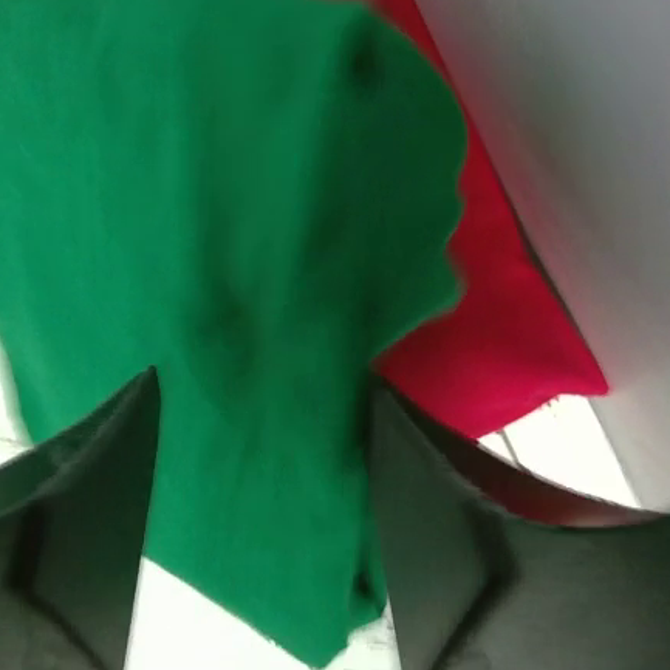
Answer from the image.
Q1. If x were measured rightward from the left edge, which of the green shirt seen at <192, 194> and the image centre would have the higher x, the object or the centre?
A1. The centre.

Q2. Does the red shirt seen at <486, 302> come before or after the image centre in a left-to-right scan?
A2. After.

